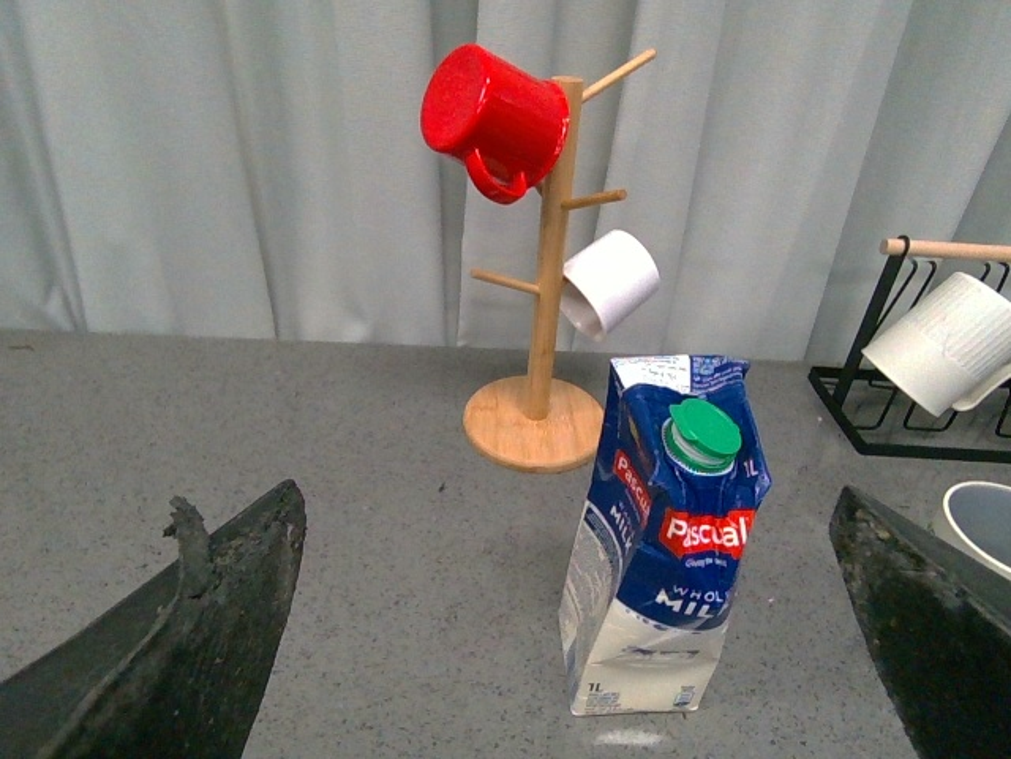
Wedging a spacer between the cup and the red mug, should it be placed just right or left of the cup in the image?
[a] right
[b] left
[b] left
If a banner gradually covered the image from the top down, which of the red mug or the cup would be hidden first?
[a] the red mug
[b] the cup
[a] the red mug
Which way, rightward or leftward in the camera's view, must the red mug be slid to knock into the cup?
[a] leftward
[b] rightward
[b] rightward
